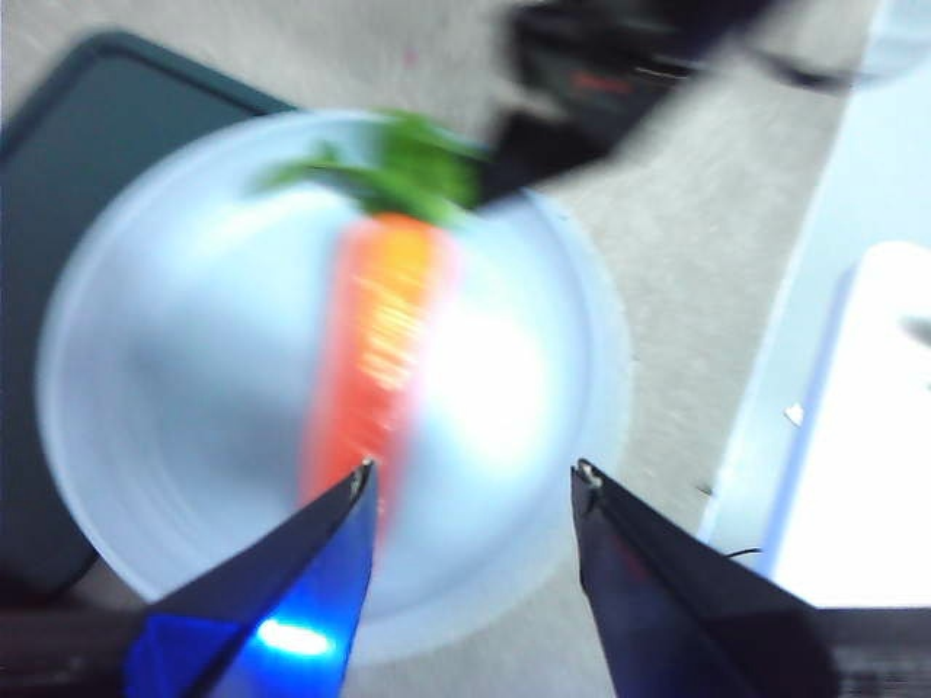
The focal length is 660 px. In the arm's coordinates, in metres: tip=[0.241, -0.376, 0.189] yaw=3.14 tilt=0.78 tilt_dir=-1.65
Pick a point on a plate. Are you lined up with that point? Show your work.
Plate: pixel (147, 291)
Spot straight below the gripper: (449, 567)
Offset right in the image ~ -0.132 m
Offset up in the image ~ 0.111 m
Image right, in the arm's axes = (cos(yaw), sin(yaw)) = (cos(3.14), sin(3.14)) = (-1.000, 0.002)
Image up, in the arm's axes = (-sin(yaw), cos(yaw)) = (-0.002, -1.000)
Move = offset right * image right + offset up * image up = -0.132 * (-1.000, 0.002) + 0.111 * (-0.002, -1.000) = (0.132, -0.111) m
New position = tip + move = (0.241, -0.376) + (0.132, -0.111) = (0.373, -0.487) m
Length of the move = sqrt(0.132**2 + (-0.111)**2) = 0.172 m
Lined up (within 0.02 m)? 0.172 >= 0.02, so no
